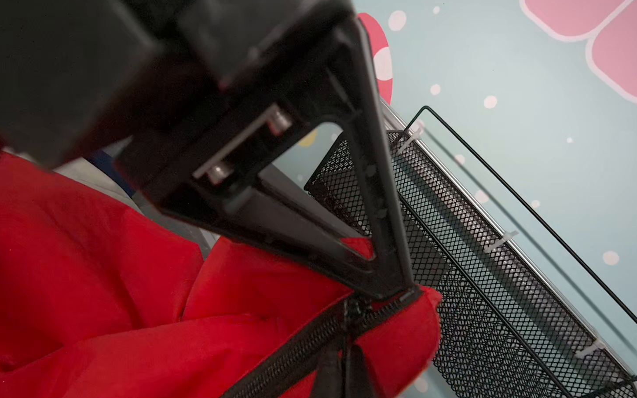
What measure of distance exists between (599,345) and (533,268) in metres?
0.10

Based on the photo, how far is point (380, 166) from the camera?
0.257ft

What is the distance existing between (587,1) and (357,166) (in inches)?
17.40

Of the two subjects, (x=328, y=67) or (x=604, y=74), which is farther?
(x=604, y=74)

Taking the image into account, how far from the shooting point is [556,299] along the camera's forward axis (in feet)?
1.05

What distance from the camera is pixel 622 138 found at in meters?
0.31

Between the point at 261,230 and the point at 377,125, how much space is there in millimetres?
46

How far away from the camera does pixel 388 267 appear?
0.334 ft

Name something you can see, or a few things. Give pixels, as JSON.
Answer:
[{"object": "zipper slider", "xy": [346, 312]}]

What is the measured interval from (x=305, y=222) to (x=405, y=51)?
16.59 inches

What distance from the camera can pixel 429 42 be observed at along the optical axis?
0.42 m

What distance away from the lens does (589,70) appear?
1.064 feet

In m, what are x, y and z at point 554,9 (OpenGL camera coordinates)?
(0.290, 0.217, -0.339)

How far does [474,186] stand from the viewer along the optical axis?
0.40m

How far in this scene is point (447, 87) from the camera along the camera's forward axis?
40.9 cm

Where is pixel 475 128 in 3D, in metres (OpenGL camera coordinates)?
(0.219, 0.092, -0.393)

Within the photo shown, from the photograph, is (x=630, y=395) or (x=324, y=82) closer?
(x=324, y=82)
